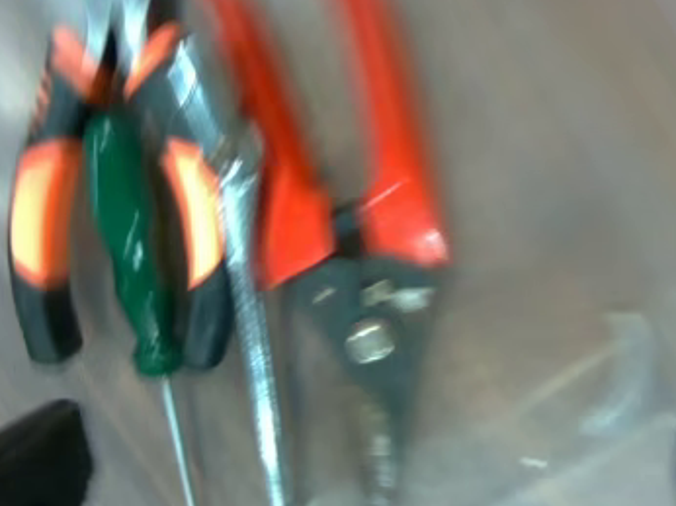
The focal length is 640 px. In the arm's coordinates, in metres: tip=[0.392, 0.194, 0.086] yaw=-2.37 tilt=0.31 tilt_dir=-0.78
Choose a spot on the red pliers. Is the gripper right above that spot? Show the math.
Red pliers: at (354, 256)
Spot straight below the gripper: (387, 294)
Offset right in the picture ≈ -0.009 m
Offset up in the picture ≈ 0.010 m
Picture right, in the arm's axes = (cos(yaw), sin(yaw)) = (cos(-2.37), sin(-2.37)) = (-0.717, -0.697)
Picture up, in the arm's axes = (-sin(yaw), cos(yaw)) = (0.697, -0.717)
Move = offset right × picture right + offset up × picture up = -0.009 × (-0.717, -0.697) + 0.010 × (0.697, -0.717) = (0.013, -0.001) m
Goal = tip + move = (0.392, 0.194) + (0.013, -0.001) = (0.405, 0.193) m
Distance to move = √(0.013² + (-0.001)²) = 0.013 m
Lined up (within 0.02 m)? 0.013 < 0.02, so yes
